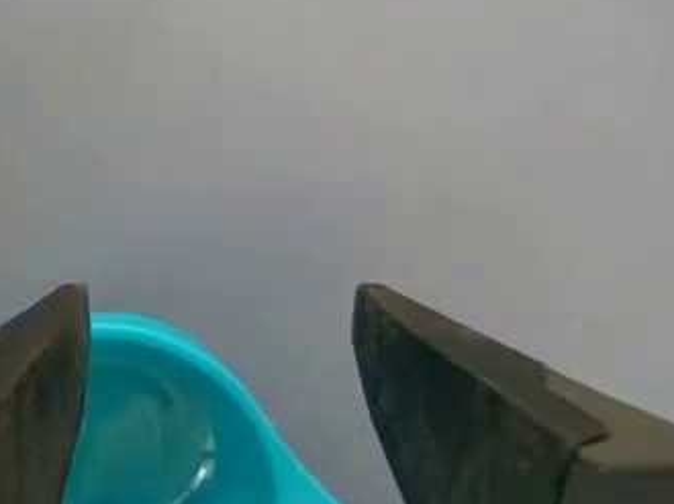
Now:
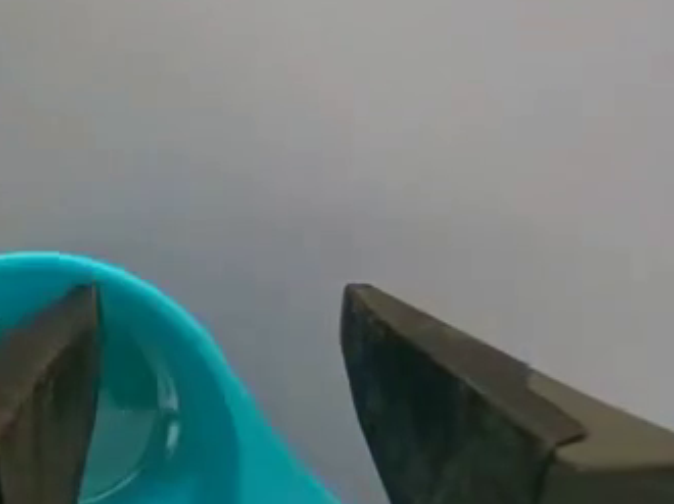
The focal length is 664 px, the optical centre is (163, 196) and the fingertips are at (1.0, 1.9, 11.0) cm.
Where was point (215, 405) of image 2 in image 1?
[251, 442]
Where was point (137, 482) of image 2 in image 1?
out of view
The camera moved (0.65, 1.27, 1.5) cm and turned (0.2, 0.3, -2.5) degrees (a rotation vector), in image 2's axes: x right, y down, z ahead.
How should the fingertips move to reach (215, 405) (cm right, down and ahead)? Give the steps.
Same point in image 1: (251, 442)
Lens distortion: small
Corrected for the turn = (251, 442) rotated by (-0.2, -0.3, 2.5) degrees = (237, 448)
Shift in y = 448 - 405 = 43 px
Pixels from centre = 448 - 196 = 252 px
Depth = (focal length * move down - pixels from centre * move ahead) / shift = (664 * 1.27 - 252 * 1.5) / 43 = (843.28 - 378) / 43 = 465.28 / 43 = 10.8 cm
Right of the camera = (x - centre x) * depth / focal length = (215 - 163) * 10.8 / 664 = 0.8 cm
Down from the camera = (y - centre y) * depth / focal length = (405 - 196) * 10.8 / 664 = 3.4 cm
Offset = (right, down, depth) - fingertips = (0.8, 3.4, 10.8) - (1.0, 1.9, 11.0) = (-0.2, 1.5, -0.2) cm
Is that point where the fingertips would close? maybe
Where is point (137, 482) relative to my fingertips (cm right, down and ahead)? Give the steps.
Same point in image 1: out of view, so can't triangulate
Depth by eye ≈ 13.9 cm
Right of the camera = (x - centre x) * depth / focal length = (137 - 163) * 13.9 / 664 = -0.5 cm
Down from the camera = (y - centre y) * depth / focal length = (482 - 196) * 13.9 / 664 = 6.0 cm
Offset = (right, down, depth) - fingertips = (-0.5, 6.0, 13.9) - (1.0, 1.9, 11.0) = (-1.5, 4.1, 2.9) cm
Is that point where the fingertips would close? no
